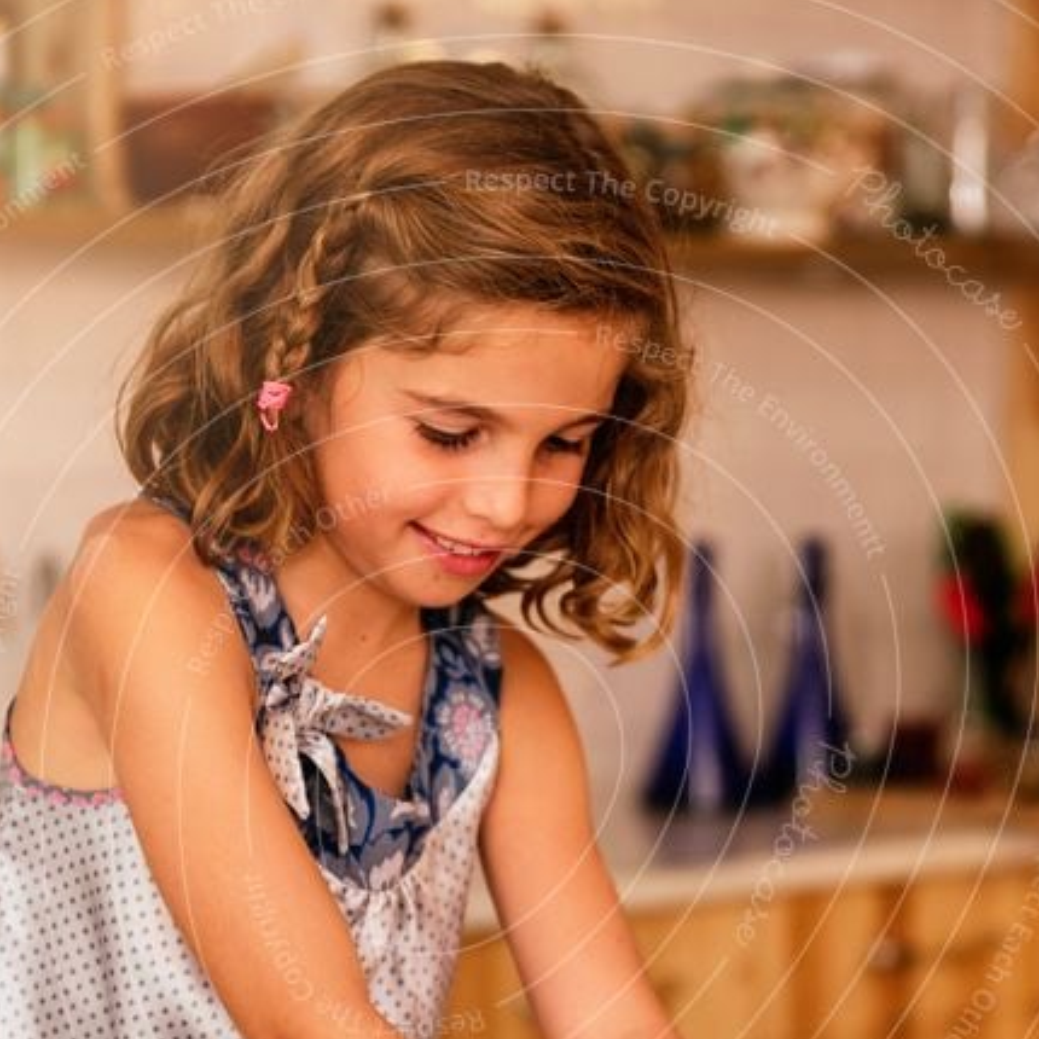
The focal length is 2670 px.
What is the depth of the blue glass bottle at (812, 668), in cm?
241.8
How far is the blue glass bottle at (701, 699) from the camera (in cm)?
233.4
